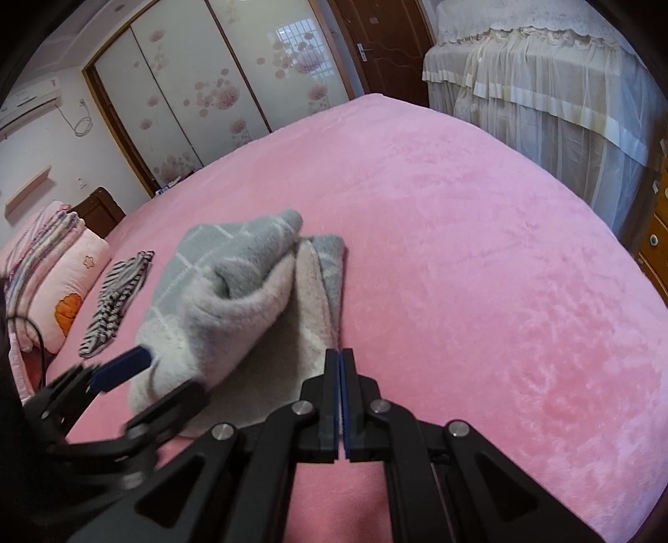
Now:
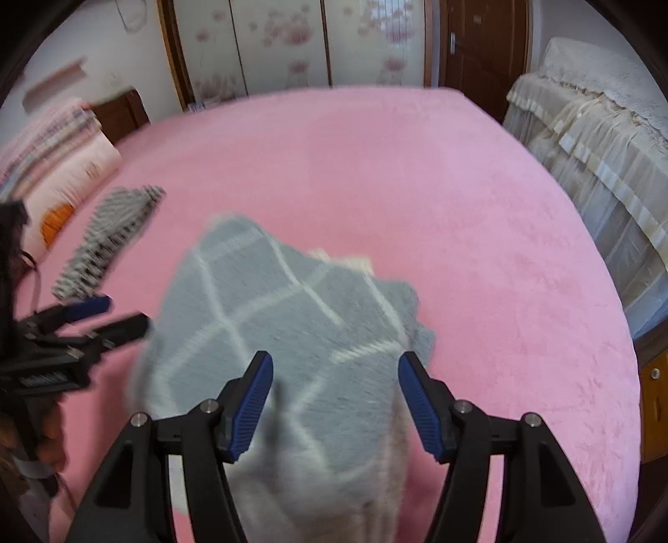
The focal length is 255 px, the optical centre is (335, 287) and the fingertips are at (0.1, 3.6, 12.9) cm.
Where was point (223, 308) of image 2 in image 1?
[190, 262]
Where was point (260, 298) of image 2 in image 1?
[211, 250]
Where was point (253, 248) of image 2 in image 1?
[203, 231]
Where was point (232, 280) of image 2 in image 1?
[193, 250]
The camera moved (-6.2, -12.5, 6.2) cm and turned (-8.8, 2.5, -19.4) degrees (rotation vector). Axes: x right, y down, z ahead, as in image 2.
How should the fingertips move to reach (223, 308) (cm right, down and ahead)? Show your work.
In image 1: (190, 262)
Lens distortion: too large to triangulate
Depth ≈ 16.0 cm
Right of the camera ≈ -7.6 cm
Down from the camera ≈ 1.4 cm
Offset = (right, down, depth) − fingertips = (-7.6, 1.4, 16.0) − (0.1, 3.6, 12.9) = (-7.7, -2.2, 3.1) cm
Between the fingers? no
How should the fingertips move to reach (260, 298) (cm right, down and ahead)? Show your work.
In image 1: (211, 250)
Lens distortion: too large to triangulate
Depth ≈ 16.5 cm
Right of the camera = (x − centre x) × depth ÷ focal length = (260 − 335) × 16.5 ÷ 255 = -4.9 cm
Down from the camera = (y − centre y) × depth ÷ focal length = (298 − 287) × 16.5 ÷ 255 = 0.7 cm
Offset = (right, down, depth) − fingertips = (-4.9, 0.7, 16.5) − (0.1, 3.6, 12.9) = (-5.0, -2.9, 3.6) cm
Between the fingers? no
